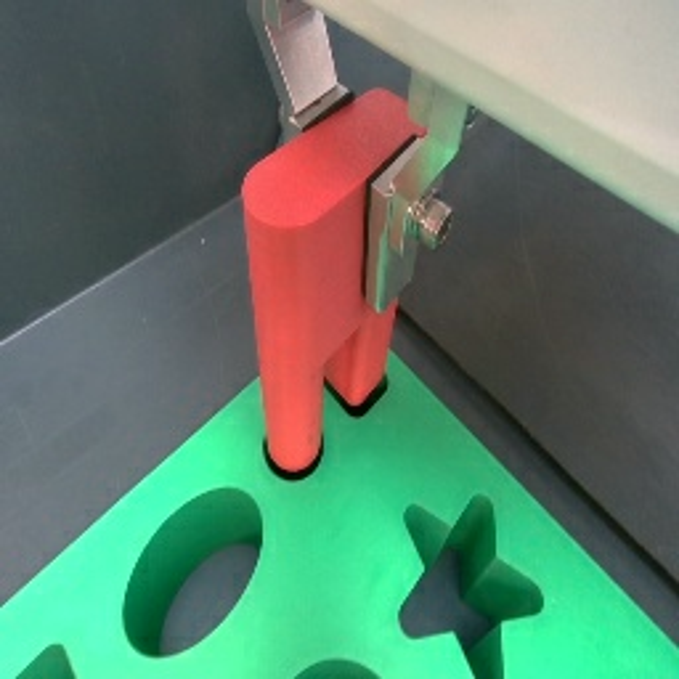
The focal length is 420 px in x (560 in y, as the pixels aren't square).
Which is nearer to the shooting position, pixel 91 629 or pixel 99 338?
pixel 91 629

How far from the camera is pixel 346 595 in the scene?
0.506 ft

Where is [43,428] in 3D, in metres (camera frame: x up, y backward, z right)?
(-0.038, -0.235, -0.165)

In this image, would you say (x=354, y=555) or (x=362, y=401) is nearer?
(x=354, y=555)

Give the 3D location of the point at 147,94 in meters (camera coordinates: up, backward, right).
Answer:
(0.122, -0.273, -0.123)

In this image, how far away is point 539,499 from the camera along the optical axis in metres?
0.230

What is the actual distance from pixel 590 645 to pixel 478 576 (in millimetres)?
43

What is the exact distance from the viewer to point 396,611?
6.00 inches

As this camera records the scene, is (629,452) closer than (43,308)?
Yes

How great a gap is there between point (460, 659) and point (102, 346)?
242mm

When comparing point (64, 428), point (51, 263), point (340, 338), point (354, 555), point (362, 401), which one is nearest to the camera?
point (340, 338)

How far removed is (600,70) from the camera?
6.1cm

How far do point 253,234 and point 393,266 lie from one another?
1.69 inches

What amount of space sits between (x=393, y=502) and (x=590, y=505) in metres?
0.133

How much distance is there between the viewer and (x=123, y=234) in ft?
0.961

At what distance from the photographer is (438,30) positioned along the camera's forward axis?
75 mm

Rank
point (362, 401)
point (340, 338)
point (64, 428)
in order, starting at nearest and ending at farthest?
point (340, 338) → point (362, 401) → point (64, 428)

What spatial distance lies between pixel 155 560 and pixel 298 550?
0.060 meters

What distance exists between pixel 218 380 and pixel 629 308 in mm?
233

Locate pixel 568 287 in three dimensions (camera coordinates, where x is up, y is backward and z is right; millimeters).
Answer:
(22, -231, 133)

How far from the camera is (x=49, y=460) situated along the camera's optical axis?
0.226 metres

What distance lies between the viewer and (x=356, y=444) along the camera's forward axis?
185 millimetres

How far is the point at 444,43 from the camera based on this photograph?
2.96 inches
